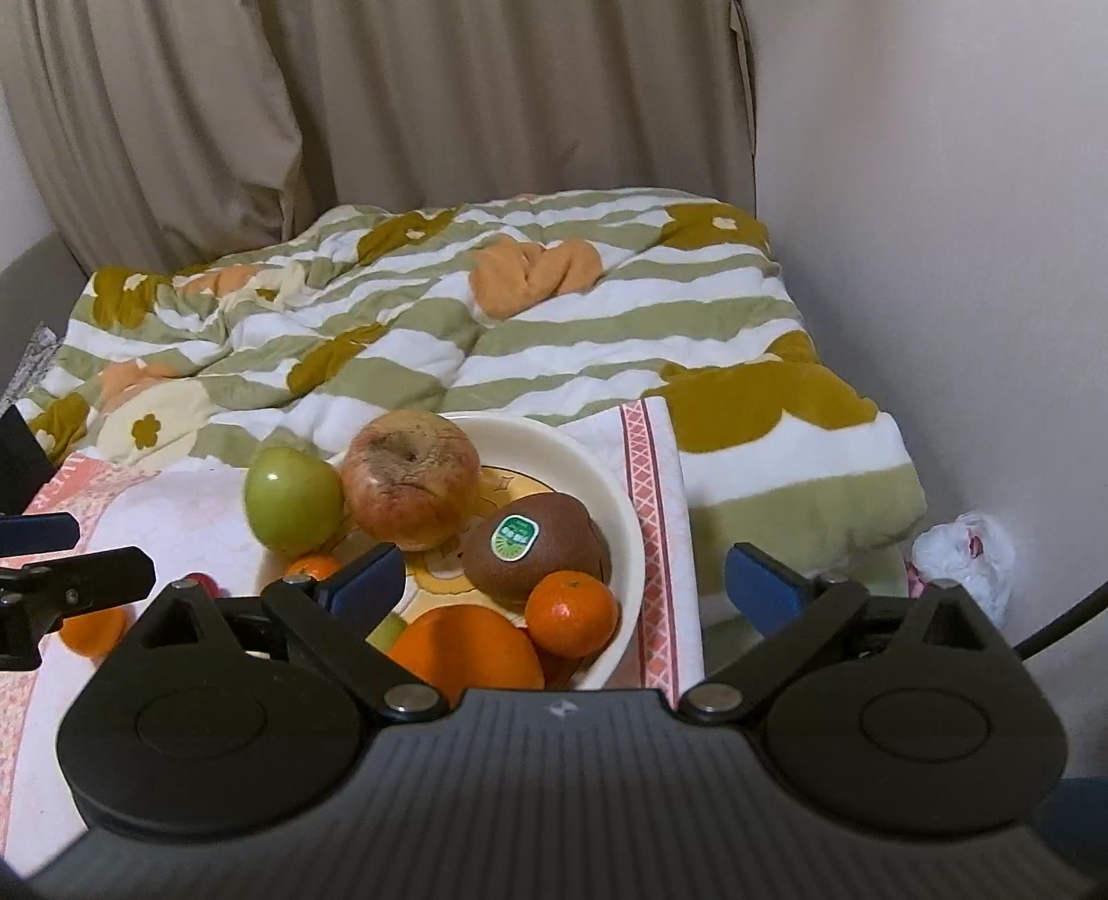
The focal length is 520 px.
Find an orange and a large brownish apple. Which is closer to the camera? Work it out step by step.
Orange: pixel (571, 613), depth ≈ 18.5 cm
Large brownish apple: pixel (409, 466), depth ≈ 23.3 cm
Depths: 18.5 < 23.3
Answer: orange
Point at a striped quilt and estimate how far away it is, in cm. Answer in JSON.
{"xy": [294, 342], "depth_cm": 78.9}
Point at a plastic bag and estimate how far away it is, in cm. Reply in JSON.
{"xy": [971, 551], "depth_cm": 45.6}
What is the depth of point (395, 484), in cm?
22.7
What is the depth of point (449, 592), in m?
0.247
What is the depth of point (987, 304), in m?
0.435
